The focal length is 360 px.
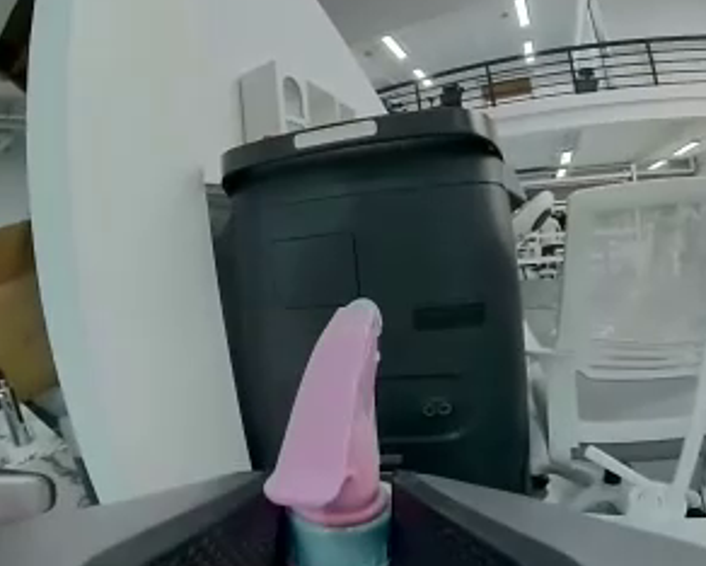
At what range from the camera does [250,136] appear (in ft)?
6.361

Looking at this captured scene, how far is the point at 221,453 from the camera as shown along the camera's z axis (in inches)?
23.81

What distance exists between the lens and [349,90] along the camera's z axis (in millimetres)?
2959

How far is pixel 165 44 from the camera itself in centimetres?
52.4

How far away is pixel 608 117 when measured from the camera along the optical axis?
423.0 cm

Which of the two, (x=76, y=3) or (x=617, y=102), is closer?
(x=76, y=3)

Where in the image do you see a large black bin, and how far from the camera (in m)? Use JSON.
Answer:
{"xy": [371, 286], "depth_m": 0.599}

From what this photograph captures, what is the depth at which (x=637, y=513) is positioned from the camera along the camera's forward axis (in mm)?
253

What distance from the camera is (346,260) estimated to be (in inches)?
23.78

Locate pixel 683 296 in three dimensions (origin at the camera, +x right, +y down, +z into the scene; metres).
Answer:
(0.626, 0.020, 0.556)

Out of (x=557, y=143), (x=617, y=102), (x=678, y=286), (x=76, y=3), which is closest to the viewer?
(x=76, y=3)

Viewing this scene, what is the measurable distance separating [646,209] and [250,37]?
7.595 ft

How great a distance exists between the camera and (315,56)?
2.564 m

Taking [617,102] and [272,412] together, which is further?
[617,102]

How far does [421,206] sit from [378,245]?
94mm

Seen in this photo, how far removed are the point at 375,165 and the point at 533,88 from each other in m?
5.906

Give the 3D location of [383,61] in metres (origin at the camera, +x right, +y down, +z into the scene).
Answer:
(0.514, -3.714, 5.612)

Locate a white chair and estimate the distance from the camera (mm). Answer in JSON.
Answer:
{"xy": [658, 320], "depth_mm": 586}

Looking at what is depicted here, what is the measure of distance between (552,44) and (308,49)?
455.4 centimetres
